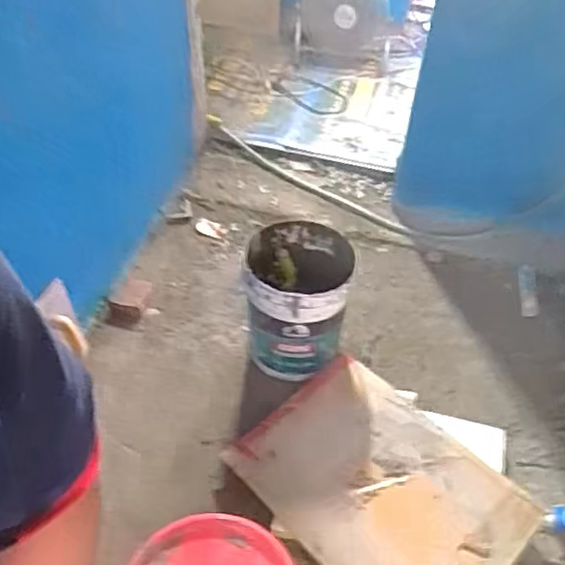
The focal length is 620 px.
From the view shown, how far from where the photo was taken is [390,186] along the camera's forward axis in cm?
232.8

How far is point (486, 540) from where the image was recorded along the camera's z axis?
4.505 feet

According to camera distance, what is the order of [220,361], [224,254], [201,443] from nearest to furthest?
[201,443] < [220,361] < [224,254]

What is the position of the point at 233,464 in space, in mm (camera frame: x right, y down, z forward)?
(-122, 455, 1531)

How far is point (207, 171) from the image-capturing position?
2310mm

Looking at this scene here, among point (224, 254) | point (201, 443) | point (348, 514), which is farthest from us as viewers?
point (224, 254)

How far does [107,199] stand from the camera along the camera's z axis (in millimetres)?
2137

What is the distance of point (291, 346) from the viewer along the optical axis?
5.465ft

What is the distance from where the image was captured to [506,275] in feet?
6.922

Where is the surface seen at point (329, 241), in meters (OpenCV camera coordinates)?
(0.131, -0.114, 1.721)

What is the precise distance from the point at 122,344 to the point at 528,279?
1.329 meters

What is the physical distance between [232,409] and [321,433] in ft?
0.904

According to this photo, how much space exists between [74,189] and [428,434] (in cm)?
135.1

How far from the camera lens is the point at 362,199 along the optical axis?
2.315 meters

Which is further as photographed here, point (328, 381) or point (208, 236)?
point (208, 236)

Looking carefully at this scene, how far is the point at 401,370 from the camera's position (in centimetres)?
185.5

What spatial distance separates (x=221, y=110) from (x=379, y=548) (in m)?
1.976

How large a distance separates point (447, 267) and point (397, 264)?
0.742 feet

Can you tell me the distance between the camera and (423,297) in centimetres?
198.2

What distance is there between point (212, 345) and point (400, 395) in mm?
569

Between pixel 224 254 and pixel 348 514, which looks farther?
pixel 224 254

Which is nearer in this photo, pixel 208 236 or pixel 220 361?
pixel 220 361

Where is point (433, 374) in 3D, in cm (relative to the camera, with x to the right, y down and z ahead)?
(45.5, 27.6, 183.1)
